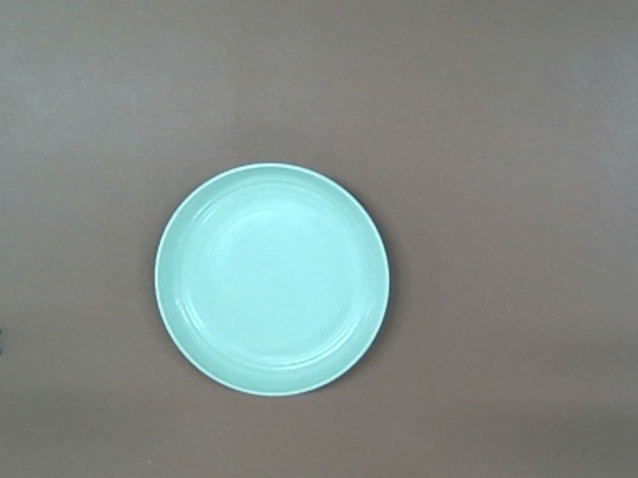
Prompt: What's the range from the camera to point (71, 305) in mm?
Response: 585 millimeters.

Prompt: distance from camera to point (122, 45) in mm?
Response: 562 millimeters.

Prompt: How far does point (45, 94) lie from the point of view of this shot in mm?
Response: 572 millimeters.

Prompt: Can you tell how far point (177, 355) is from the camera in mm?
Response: 579 millimeters.

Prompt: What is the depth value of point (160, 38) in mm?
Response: 559 millimeters.

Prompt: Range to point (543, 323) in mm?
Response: 546 millimeters.

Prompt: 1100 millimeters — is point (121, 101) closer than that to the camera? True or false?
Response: True.

